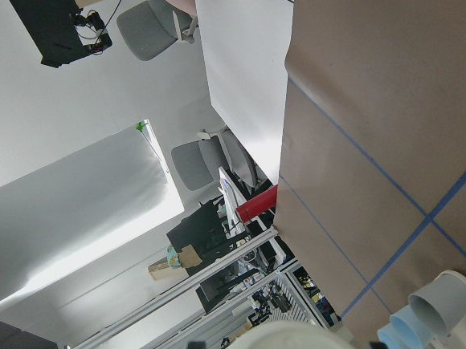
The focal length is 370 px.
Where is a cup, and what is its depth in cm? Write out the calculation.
Location: (439, 304)
Opposite edges: (422, 321), (462, 281)
Size in the image = √((462 − 422)² + (321 − 281)²) = 57 px
Actual size ≈ 9.4 cm
Depth = focal length × actual size / size in the image = 370 × 9.4 / 57 = 61.0 cm
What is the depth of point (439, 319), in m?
0.62
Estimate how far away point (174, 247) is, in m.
2.16
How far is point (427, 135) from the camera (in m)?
0.54
